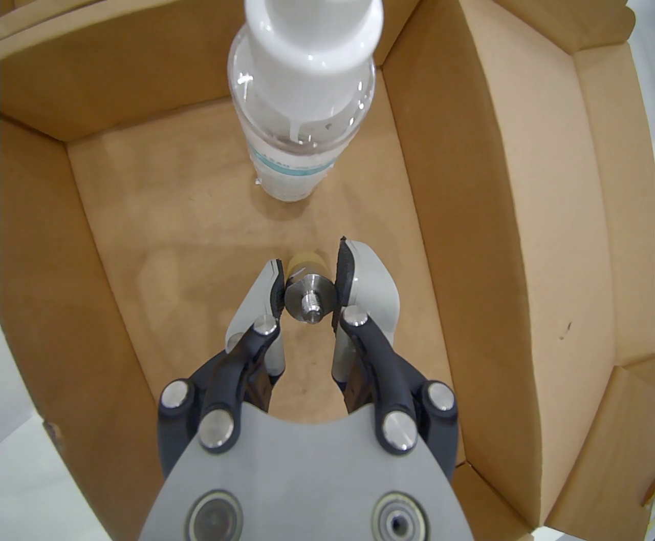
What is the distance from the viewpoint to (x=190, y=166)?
5.82 inches

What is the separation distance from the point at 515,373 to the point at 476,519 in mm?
123

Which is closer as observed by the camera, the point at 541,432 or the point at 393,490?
the point at 393,490

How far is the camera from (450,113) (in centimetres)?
11.8

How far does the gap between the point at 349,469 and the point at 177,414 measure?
0.048 meters

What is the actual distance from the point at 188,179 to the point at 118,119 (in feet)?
0.163

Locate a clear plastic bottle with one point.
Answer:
(301, 127)

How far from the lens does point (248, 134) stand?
0.246ft

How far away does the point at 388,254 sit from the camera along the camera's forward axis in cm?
17.0

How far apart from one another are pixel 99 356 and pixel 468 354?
222 mm

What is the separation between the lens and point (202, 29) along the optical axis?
98mm

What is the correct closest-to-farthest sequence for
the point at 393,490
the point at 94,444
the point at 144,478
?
the point at 393,490 → the point at 94,444 → the point at 144,478

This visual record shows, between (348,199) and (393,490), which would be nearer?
(393,490)

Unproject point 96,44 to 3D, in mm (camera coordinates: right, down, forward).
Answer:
(-88, -88, 88)

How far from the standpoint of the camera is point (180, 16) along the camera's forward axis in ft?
0.292

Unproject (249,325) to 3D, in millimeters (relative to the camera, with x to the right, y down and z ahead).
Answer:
(-25, 23, 91)

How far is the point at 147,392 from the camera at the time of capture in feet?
0.504

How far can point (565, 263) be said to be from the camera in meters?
0.139
